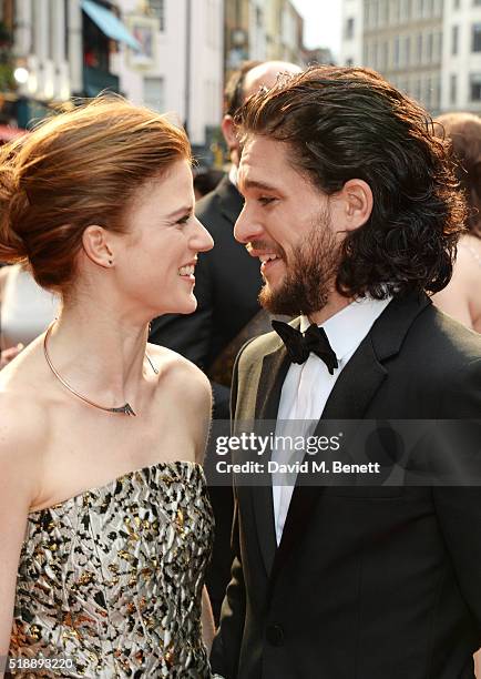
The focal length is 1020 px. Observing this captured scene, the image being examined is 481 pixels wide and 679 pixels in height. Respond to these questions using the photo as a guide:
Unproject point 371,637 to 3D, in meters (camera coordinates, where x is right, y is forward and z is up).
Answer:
(0.33, 2.52, -0.74)

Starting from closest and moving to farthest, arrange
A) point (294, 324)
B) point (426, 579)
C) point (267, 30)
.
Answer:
1. point (426, 579)
2. point (294, 324)
3. point (267, 30)

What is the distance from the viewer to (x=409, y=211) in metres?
2.75

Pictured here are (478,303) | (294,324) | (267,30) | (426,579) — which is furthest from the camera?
(267,30)

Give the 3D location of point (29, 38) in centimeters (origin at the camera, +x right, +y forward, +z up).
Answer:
(-439, 2111, 625)

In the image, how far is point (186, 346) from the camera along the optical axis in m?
4.07

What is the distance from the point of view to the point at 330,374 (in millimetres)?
2709

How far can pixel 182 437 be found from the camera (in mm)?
2977

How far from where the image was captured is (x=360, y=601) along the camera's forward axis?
2520 mm

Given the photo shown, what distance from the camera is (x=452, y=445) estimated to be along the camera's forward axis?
243cm

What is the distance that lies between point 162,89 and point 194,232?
154ft

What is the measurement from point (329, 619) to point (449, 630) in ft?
0.97

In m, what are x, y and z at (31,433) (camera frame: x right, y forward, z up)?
(-0.52, 2.55, -0.24)

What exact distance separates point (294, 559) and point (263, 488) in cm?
21

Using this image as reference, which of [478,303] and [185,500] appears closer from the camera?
[185,500]

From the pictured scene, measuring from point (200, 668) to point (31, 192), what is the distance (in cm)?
139

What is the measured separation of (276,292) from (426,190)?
495 millimetres

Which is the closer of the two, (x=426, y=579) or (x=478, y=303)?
(x=426, y=579)

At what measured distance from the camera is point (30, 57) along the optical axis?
20.4m

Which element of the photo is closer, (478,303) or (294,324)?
(294,324)

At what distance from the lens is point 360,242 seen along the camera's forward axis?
2.72 m

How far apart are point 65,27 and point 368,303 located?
25.0 meters

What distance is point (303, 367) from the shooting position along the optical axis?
286 cm
